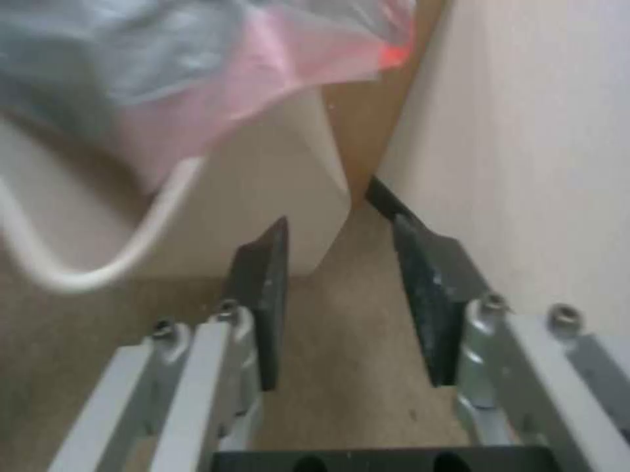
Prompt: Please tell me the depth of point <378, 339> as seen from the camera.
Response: 60.2 centimetres

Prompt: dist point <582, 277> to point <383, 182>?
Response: 41.0 centimetres

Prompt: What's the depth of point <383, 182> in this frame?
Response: 77.2 centimetres

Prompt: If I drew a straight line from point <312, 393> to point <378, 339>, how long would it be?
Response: 16.3 centimetres

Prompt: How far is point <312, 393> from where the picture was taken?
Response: 50.4 centimetres

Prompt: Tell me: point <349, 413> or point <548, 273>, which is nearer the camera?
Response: point <349, 413>

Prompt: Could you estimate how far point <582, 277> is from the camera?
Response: 56.9 centimetres

